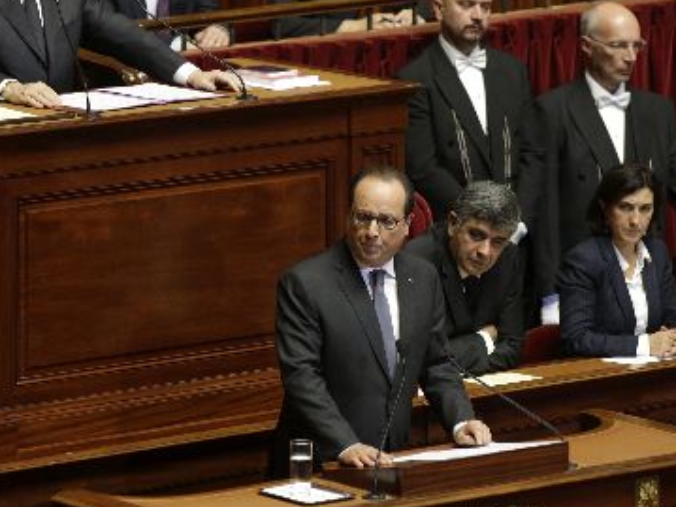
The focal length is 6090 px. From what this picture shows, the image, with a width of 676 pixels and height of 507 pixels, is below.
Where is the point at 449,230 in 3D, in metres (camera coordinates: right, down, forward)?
(0.28, -0.06, 15.59)

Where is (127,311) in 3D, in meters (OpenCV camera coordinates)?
(-0.51, 0.14, 14.75)

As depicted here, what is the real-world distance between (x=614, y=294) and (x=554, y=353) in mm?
422

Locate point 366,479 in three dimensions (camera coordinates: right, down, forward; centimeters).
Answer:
(6, 49, 1325)

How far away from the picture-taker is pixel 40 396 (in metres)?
14.5

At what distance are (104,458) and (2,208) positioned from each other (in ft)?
2.16

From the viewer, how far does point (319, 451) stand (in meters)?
13.6

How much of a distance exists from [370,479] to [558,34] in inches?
267

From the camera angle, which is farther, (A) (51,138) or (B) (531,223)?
(B) (531,223)

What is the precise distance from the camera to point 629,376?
52.3ft

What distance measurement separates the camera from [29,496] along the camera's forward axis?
46.8 ft

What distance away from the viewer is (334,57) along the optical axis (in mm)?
18809

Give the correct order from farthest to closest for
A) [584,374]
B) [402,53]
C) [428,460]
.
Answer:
[402,53] > [584,374] > [428,460]

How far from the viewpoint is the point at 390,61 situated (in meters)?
19.0

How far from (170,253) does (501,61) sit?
3.66 metres

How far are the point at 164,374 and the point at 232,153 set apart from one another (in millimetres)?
570

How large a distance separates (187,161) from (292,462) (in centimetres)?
199

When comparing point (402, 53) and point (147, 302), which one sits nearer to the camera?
point (147, 302)

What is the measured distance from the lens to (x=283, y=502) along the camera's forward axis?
42.3ft

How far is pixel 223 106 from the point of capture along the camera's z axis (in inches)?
585

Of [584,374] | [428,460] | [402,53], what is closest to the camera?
[428,460]

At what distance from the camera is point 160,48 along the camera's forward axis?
15.4 meters
